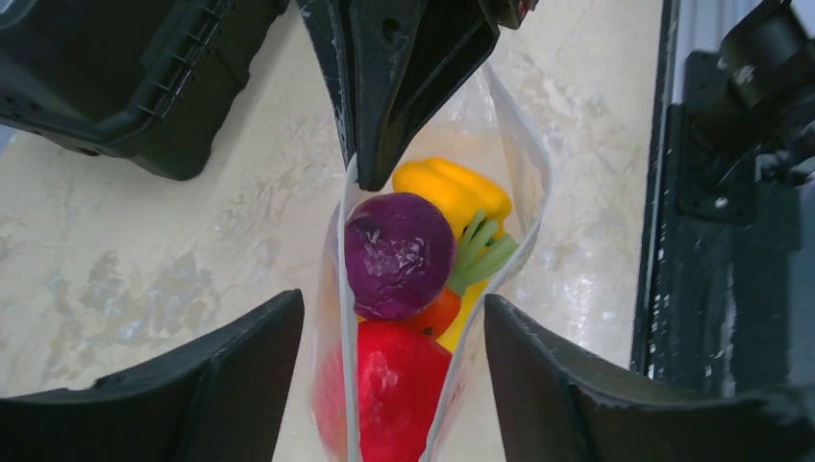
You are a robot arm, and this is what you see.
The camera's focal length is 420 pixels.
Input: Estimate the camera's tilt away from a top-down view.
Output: Approx. 19°.
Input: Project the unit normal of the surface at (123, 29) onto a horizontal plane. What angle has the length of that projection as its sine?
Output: Approx. 87°.
